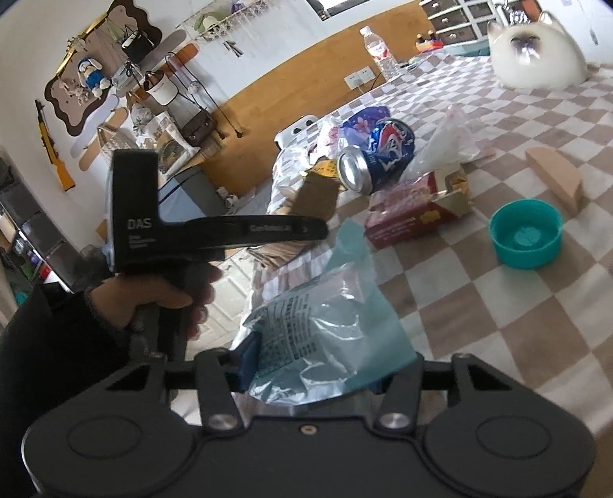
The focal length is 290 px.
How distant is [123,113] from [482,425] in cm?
207.5

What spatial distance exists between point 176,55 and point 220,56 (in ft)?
0.899

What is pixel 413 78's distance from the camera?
730mm

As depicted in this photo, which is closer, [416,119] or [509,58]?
[509,58]

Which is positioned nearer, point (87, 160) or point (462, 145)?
point (462, 145)

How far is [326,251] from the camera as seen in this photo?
27.9cm

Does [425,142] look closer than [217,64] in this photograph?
Yes

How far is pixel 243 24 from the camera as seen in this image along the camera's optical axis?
128.4 centimetres

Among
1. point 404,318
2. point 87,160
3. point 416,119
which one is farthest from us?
point 87,160

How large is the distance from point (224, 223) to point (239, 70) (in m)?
1.641

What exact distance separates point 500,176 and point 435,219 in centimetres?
8.7

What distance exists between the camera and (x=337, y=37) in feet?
4.442

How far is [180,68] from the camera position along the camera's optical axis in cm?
136.9

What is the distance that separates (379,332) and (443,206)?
0.134 meters

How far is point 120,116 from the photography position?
4.824 feet

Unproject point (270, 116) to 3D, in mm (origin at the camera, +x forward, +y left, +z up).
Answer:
(1575, 210, 770)

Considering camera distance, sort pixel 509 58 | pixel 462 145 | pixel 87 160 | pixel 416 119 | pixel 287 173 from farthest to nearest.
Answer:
1. pixel 87 160
2. pixel 287 173
3. pixel 416 119
4. pixel 509 58
5. pixel 462 145

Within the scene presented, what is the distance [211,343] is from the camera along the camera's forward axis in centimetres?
166.2

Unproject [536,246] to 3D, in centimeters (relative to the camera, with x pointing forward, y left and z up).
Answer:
(13.8, -14.0, 0.4)

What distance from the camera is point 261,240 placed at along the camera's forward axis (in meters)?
0.194

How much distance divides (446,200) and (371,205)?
76 millimetres

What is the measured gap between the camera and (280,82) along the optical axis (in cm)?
148.0

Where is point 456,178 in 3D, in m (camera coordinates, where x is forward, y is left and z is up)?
(0.210, -0.120, 0.058)
